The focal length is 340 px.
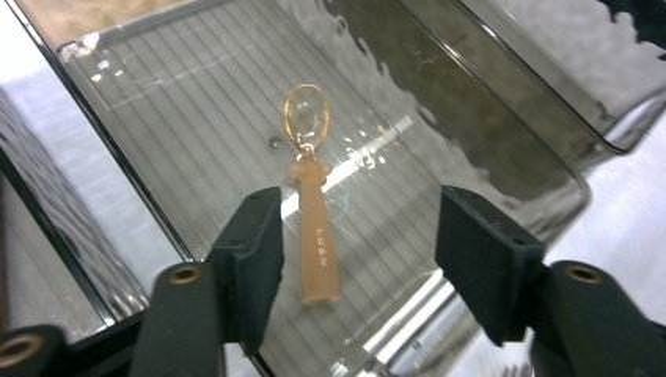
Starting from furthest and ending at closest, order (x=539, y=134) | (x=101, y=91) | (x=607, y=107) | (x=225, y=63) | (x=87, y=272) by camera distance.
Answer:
(x=607, y=107)
(x=225, y=63)
(x=101, y=91)
(x=539, y=134)
(x=87, y=272)

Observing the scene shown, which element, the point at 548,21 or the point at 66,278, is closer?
the point at 66,278

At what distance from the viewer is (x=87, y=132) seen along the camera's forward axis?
0.634ft

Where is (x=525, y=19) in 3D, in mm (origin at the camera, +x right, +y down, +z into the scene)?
(173, -152, 303)

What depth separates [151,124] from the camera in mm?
201

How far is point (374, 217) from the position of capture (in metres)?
0.208

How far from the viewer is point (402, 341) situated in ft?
0.604

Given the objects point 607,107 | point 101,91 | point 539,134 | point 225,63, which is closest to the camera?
point 539,134

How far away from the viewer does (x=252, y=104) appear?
0.725 feet

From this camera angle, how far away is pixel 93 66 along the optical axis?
20.7 centimetres

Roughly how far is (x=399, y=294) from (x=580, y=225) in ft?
0.492

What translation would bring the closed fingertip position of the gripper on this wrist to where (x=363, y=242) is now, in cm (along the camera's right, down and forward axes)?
(0.8, 2.4, 8.7)

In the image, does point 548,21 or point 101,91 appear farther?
point 548,21

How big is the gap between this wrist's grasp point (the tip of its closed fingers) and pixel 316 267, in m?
0.078

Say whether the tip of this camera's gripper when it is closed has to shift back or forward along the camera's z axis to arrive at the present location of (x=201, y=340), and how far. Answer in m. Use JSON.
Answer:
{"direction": "back", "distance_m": 0.063}

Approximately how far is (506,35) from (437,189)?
18.1cm

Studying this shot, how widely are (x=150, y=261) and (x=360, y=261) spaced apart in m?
0.112

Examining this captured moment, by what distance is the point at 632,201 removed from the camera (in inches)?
10.21

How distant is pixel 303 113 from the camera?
227 mm

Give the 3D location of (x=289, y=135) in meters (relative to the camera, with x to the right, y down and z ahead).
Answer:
(-0.028, -0.034, 0.218)

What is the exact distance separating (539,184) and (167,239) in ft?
0.635

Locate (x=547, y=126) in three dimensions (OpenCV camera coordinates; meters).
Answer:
(0.113, -0.033, 0.178)

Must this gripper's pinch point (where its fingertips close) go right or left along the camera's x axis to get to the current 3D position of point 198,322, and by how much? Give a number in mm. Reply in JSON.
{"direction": "left", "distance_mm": 31}

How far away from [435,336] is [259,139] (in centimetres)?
15.5

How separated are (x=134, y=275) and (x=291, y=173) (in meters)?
0.098

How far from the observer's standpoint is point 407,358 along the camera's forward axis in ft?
0.596

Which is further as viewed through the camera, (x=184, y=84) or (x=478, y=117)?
(x=184, y=84)
